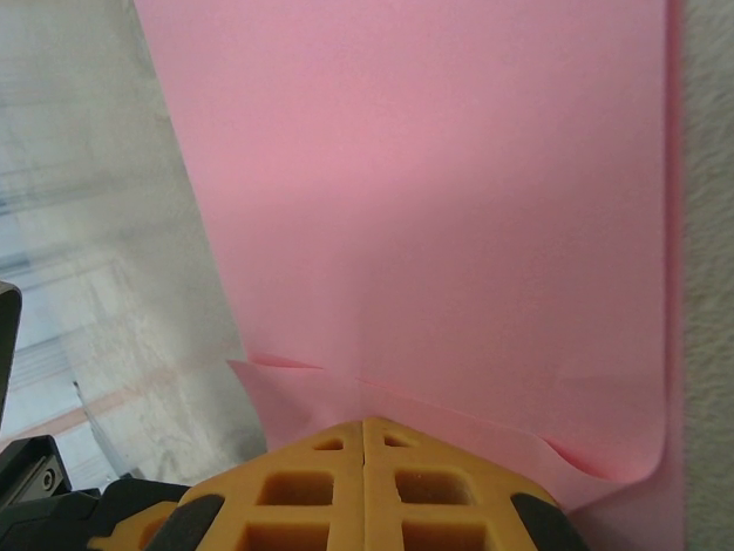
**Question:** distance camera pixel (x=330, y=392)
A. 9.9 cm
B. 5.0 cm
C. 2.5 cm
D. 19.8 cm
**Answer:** A

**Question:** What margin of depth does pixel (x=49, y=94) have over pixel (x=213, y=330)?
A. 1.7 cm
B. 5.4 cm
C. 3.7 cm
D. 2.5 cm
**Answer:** B

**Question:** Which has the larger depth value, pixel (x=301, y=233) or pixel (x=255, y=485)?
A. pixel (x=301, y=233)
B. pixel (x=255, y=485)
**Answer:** A

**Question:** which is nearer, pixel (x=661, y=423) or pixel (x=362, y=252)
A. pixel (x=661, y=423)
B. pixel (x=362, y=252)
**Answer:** A

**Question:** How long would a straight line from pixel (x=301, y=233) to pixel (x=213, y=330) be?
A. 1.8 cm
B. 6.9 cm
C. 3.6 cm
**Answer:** B

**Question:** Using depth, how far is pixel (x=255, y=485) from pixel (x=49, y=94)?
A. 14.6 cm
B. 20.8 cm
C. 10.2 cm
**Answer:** B

